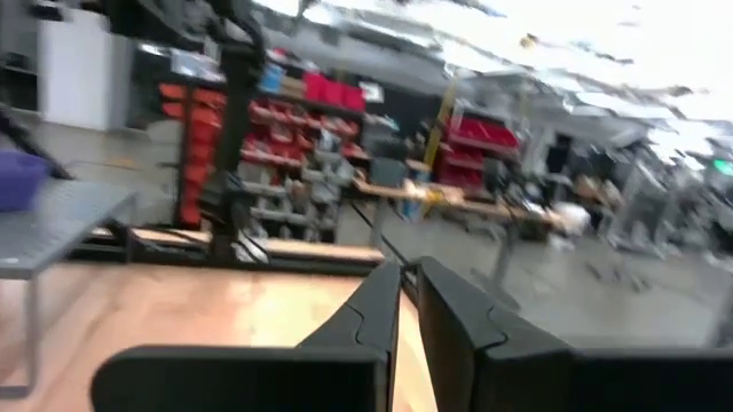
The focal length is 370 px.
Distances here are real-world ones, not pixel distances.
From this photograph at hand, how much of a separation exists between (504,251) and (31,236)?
3286 millimetres

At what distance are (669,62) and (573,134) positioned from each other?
1.235 metres

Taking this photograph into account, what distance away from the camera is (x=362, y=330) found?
0.063 meters

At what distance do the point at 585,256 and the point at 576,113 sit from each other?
1.893 m

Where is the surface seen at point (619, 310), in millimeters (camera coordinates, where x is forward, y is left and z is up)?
(3312, -2251, -933)

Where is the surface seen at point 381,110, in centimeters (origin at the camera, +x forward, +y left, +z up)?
(485.0, -14.6, 128.5)

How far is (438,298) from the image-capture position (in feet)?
0.262

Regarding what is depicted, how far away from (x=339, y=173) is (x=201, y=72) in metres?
1.474

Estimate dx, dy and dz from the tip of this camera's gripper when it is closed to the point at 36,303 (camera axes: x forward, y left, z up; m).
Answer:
(0.242, 0.333, -0.074)

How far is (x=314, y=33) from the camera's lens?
15.315 ft

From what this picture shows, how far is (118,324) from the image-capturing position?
49.3 cm

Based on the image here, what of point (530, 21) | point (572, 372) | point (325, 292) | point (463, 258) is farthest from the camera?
point (530, 21)

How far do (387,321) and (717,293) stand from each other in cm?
545.4

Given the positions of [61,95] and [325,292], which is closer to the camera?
[325,292]

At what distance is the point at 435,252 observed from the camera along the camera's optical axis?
4069 millimetres

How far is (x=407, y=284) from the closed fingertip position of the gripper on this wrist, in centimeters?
69.1

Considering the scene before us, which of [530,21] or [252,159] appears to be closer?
[252,159]

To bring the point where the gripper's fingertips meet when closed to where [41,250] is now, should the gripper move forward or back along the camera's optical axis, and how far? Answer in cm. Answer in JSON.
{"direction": "forward", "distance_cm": 25.8}

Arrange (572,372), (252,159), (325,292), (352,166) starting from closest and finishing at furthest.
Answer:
(572,372) < (325,292) < (252,159) < (352,166)

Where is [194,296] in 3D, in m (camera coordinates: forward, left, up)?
(0.597, 0.288, -0.145)

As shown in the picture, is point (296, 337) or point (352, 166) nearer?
point (296, 337)

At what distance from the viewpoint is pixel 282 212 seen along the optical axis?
259.9 centimetres

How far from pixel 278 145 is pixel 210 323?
2200mm

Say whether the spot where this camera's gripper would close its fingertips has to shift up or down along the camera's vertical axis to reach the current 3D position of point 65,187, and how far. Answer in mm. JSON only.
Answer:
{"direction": "up", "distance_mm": 52}

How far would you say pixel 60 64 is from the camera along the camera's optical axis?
430.7cm

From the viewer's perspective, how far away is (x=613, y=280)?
414.6 centimetres

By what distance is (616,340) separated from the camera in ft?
8.955
